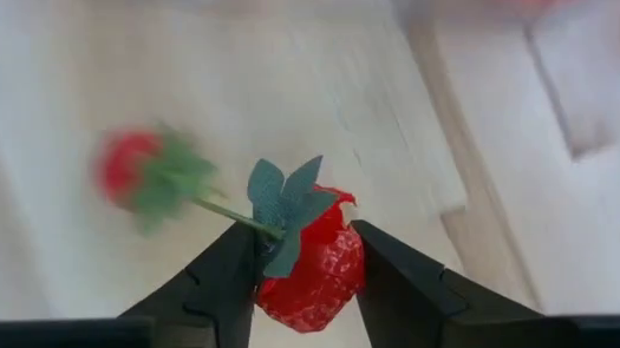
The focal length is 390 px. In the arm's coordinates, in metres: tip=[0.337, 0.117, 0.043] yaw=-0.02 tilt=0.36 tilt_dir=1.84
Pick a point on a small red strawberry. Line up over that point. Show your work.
Small red strawberry: at (312, 278)
Going straight down, the gripper lands at: (313, 237)
Gap right in the image ≈ 0.000 m
Gap up in the image ≈ -0.005 m
Image right, in the arm's axes = (cos(yaw), sin(yaw)) = (cos(-0.02), sin(-0.02)) = (1.000, -0.020)
Image up, in the arm's axes = (-sin(yaw), cos(yaw)) = (0.020, 1.000)
Move = gap right · image right + gap up · image up = 0.000 · (1.000, -0.020) + (-0.005) · (0.020, 1.000) = (0.000, -0.005) m
Target = tip + move = (0.337, 0.117) + (0.000, -0.005) = (0.337, 0.112) m
Length of the move = √(0.000² + (-0.005)²) = 0.005 m
Lined up to begin with (within 0.02 m)? 0.005 < 0.02, so yes
